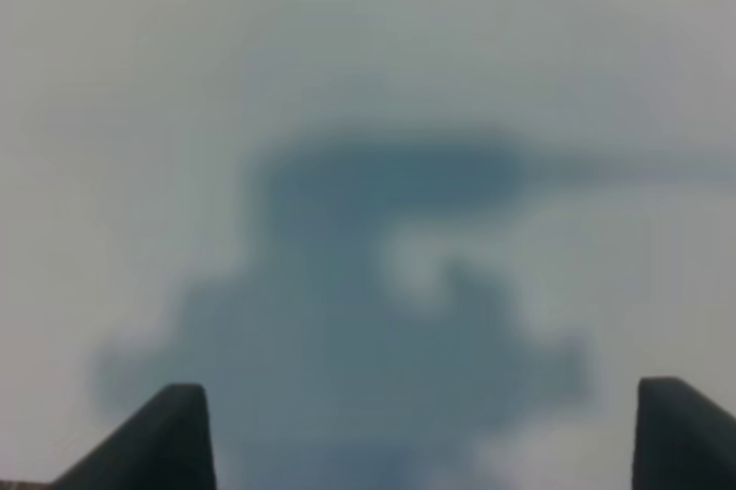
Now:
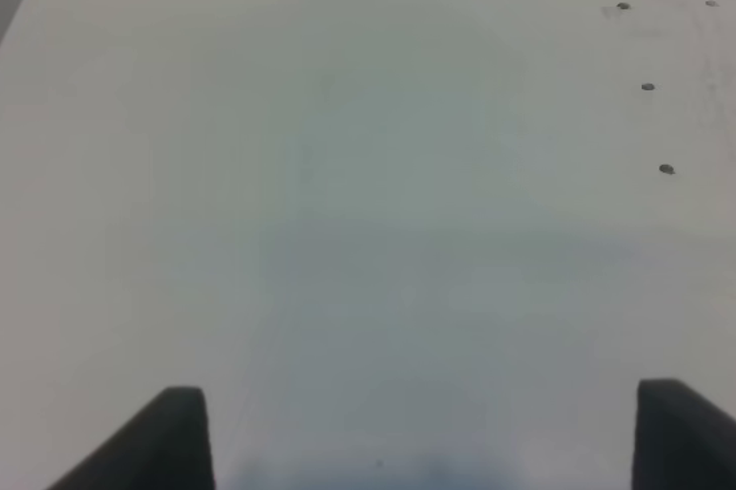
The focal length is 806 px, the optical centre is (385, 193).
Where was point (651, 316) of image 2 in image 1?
[695, 133]
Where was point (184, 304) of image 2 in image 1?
[150, 122]
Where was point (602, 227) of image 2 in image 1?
[647, 21]
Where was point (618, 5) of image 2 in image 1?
out of view
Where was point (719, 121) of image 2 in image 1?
out of view
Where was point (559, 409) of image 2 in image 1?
[580, 243]
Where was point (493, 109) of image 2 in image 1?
out of view
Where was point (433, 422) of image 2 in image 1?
[438, 259]
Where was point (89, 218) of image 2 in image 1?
[29, 13]
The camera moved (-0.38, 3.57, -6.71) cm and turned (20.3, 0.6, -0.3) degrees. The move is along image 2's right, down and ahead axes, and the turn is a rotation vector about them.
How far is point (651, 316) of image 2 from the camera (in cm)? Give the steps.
In image 1: (695, 133)
Lens distortion: small
With the camera's turn undone = (695, 133) rotated by (-20.3, -0.6, 0.3) degrees = (696, 426)
Parallax in y = 426 - 316 = 110 px
Pixels from centre = 426 - 193 = 233 px
Depth = (focal length * move down - pixels from centre * move ahead) / parallax = (806 * 3.57 - 233 * (-6.71)) / 110 = (2877.42 - (-1563.43)) / 110 = 4440.85 / 110 = 40.4 cm
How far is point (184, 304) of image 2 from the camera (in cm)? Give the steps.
In image 1: (150, 122)
Lens distortion: small
With the camera's turn undone = (150, 122) rotated by (-20.3, -0.6, 0.3) degrees = (133, 412)
Parallax in y = 412 - 304 = 108 px
Pixels from centre = 412 - 193 = 219 px
Depth = (focal length * move down - pixels from centre * move ahead) / parallax = (806 * 3.57 - 219 * (-6.71)) / 108 = (2877.42 - (-1469.49)) / 108 = 4346.91 / 108 = 40.2 cm
